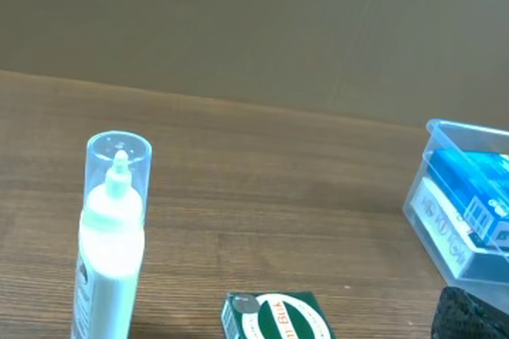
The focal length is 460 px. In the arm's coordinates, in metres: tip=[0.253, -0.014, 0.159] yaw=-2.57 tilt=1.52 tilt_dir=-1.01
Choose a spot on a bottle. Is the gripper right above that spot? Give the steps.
Bottle: at (118, 165)
Spot straight below the gripper: below the image
Error right in the image ≈ -0.035 m
Error up in the image ≈ 0.099 m
Image right, in the arm's axes = (cos(yaw), sin(yaw)) = (cos(-2.57), sin(-2.57)) = (-0.841, -0.541)
Image up, in the arm's axes = (-sin(yaw), cos(yaw)) = (0.541, -0.841)
Move = error right × image right + error up × image up = -0.035 × (-0.841, -0.541) + 0.099 × (0.541, -0.841) = (0.083, -0.064) m
New position = tip + move = (0.253, -0.014) + (0.083, -0.064) = (0.336, -0.078) m
Length of the move = √(0.083² + (-0.064)²) = 0.105 m
Lined up (within 0.02 m)? 0.105 ≥ 0.02, so no
